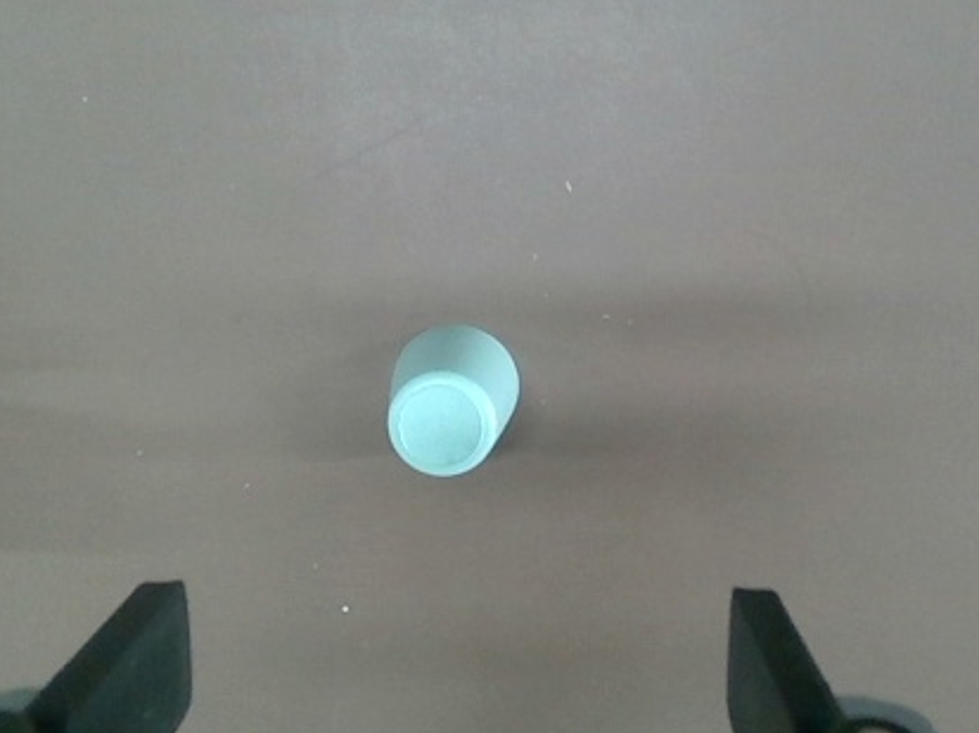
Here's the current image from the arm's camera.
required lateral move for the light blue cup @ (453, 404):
left
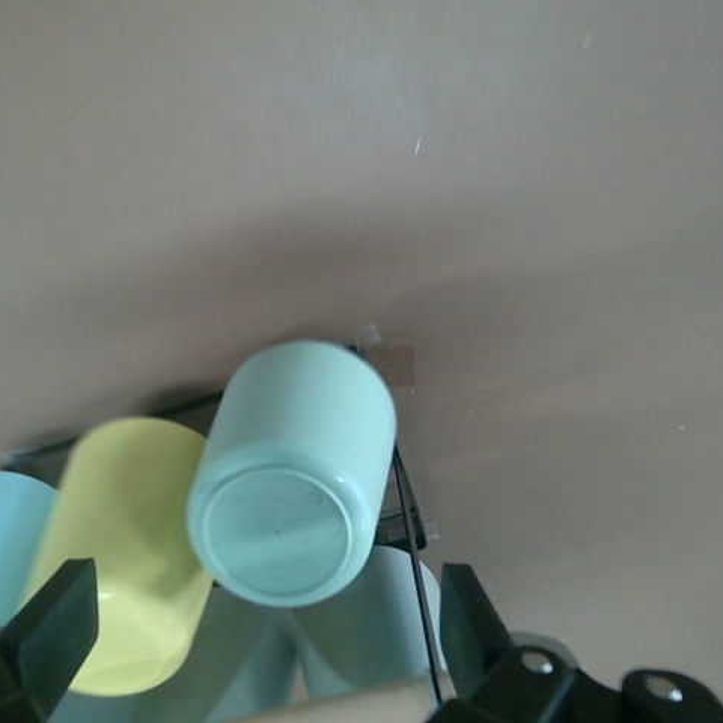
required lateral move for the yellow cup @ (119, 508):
left
